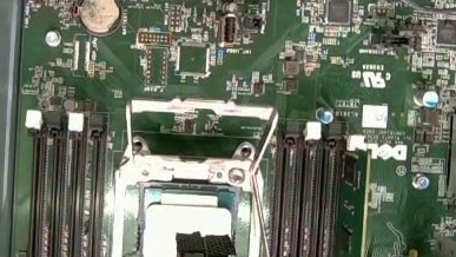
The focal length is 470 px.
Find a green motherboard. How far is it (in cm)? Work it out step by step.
Location: (361, 78)
Edges: (17, 137), (451, 137)
Size in pixels = 451 - 17 = 434 px
Physical size ≈ 22.7 cm
Depth = focal length × physical size / size in pixels = 470 × 22.7 / 434 = 24.6 cm
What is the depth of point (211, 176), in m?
0.236
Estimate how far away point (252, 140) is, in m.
0.242
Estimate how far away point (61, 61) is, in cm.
24.0
